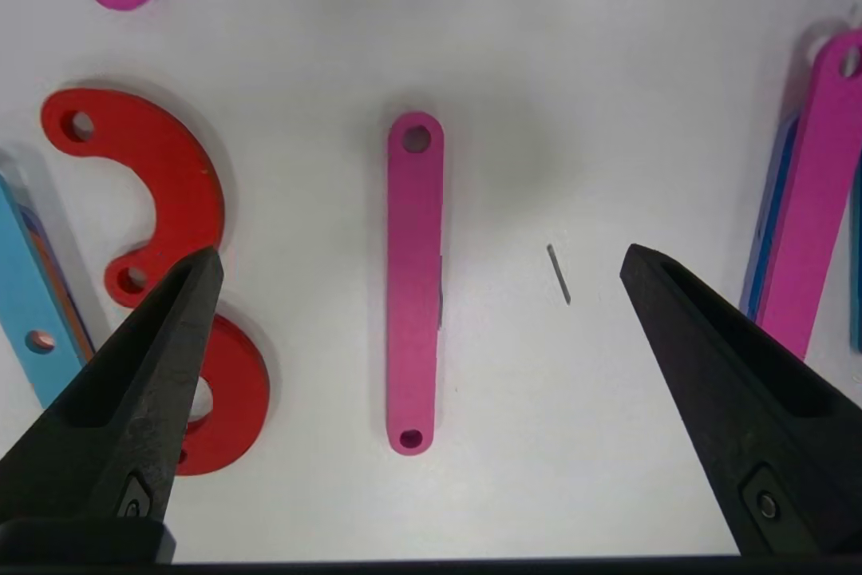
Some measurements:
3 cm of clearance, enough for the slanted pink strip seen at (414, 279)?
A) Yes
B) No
A)
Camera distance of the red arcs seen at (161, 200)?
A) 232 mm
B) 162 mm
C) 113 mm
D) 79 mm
B)
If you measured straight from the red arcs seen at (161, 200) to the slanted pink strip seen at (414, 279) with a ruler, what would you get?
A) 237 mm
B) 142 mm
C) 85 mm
C)
